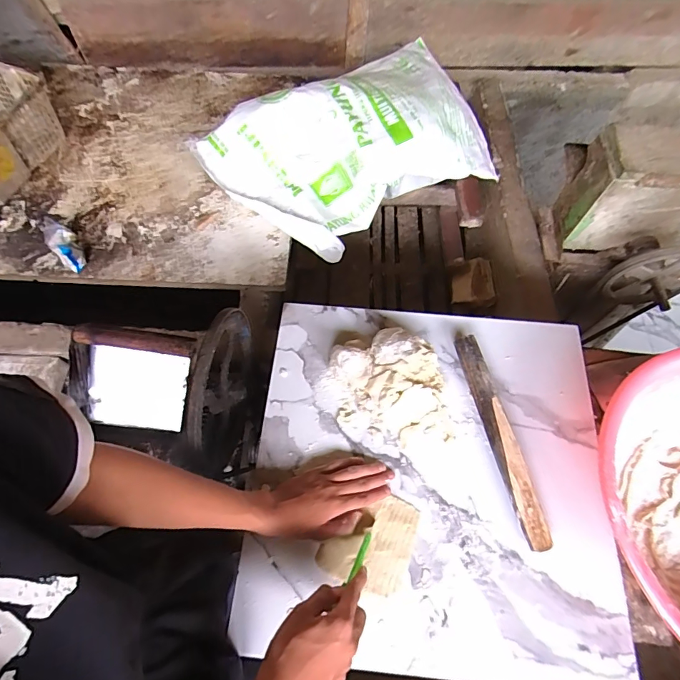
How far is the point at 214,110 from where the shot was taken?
1.18m

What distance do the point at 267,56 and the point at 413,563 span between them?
4.528 feet

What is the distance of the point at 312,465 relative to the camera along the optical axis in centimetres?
58.9

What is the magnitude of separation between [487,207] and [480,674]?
105.9cm

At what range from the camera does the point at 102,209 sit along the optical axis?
1019 millimetres

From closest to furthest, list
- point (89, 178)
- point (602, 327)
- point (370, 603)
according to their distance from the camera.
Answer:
1. point (370, 603)
2. point (89, 178)
3. point (602, 327)

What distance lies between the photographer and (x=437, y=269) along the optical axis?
115.7 centimetres

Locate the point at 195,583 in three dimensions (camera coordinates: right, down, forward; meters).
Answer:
(-0.153, 0.258, 0.446)

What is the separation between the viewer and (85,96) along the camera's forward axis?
1.14 meters

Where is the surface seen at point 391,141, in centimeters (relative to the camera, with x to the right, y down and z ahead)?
(11.6, -44.5, 94.7)

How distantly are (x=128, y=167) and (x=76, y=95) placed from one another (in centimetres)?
29.0

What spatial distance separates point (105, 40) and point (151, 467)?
4.218 ft

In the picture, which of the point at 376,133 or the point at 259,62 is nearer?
the point at 376,133

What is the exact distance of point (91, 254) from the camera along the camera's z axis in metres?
0.97

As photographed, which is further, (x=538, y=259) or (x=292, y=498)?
(x=538, y=259)

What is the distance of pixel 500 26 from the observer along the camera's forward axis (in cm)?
128.8

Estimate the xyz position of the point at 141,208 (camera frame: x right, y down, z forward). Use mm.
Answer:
(-481, -320, 1023)

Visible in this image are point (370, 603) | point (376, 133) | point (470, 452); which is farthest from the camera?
point (376, 133)

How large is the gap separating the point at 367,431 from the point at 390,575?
185 mm

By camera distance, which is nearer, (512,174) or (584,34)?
(512,174)

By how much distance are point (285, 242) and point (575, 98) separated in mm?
1160

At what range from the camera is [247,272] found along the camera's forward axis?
96.0cm

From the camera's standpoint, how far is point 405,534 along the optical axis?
0.55 meters
